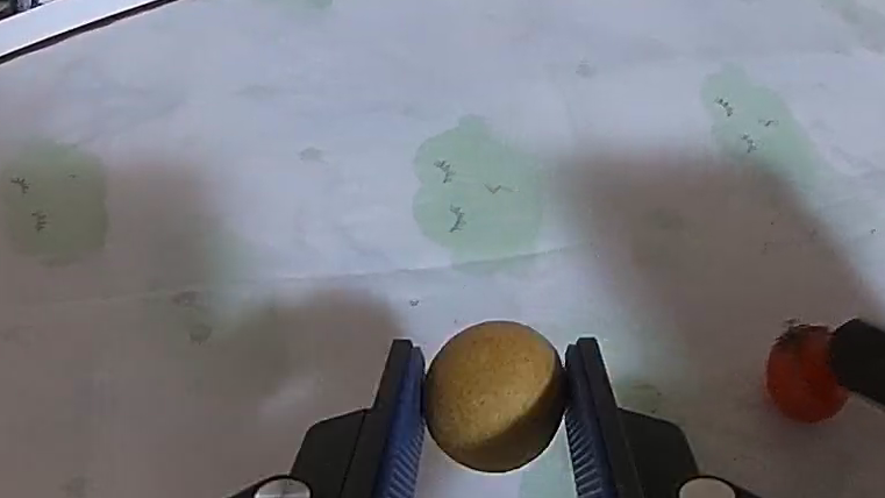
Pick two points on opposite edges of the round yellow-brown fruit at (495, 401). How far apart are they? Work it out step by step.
Physical size ≈ 2.6 cm
Edges: (495, 321), (495, 474)
Size in pixels = 474 - 321 = 153 px
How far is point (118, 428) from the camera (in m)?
0.170
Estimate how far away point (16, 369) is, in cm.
17.6
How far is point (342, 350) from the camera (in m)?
0.197
